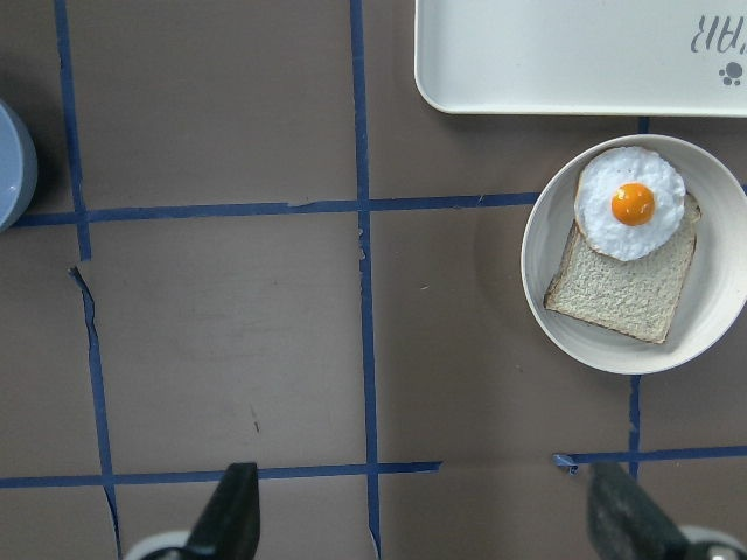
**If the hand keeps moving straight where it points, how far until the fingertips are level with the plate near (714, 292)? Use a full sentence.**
Along the gripper's pointing direction, the plate near (714, 292) lies ahead of the fingertips by 0.315 meters.

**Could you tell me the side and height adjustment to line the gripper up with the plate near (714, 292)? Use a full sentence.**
Lining the jaws up with the plate near (714, 292) requires a translation of 0.279 meters to the right and 0.013 meters up.

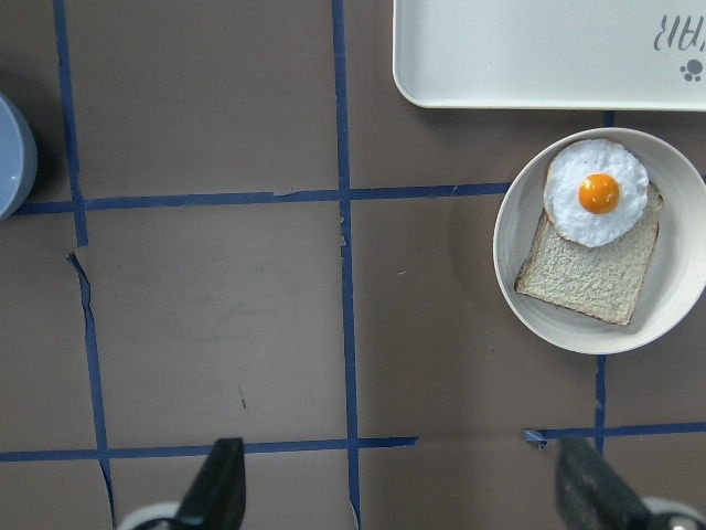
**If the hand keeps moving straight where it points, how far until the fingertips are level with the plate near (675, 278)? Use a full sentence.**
Along the gripper's pointing direction, the plate near (675, 278) lies ahead of the fingertips by 0.315 meters.

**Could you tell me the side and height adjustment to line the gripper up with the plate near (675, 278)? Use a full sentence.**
Lining the jaws up with the plate near (675, 278) requires a translation of 0.279 meters to the right and 0.011 meters up.

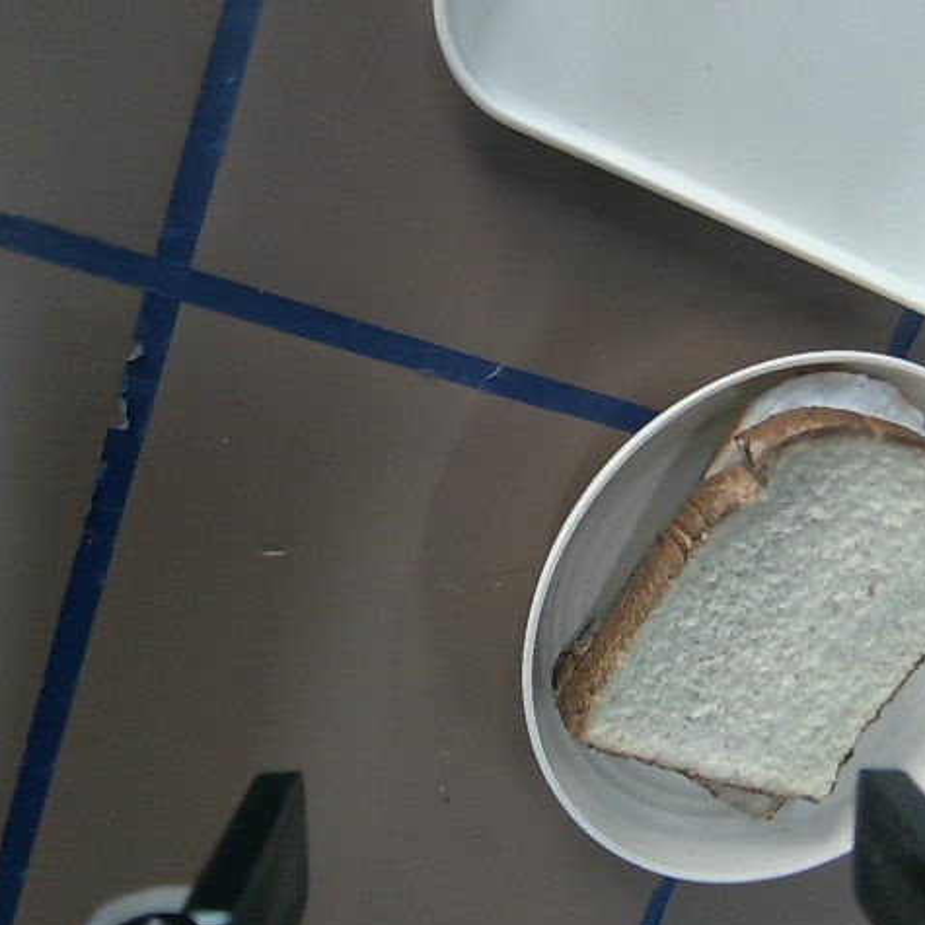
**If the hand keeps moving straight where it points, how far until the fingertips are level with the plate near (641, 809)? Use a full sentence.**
Along the gripper's pointing direction, the plate near (641, 809) lies ahead of the fingertips by 0.167 meters.

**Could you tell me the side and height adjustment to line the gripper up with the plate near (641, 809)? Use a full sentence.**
Lining the jaws up with the plate near (641, 809) requires a translation of 0.038 meters to the right and 0.088 meters down.

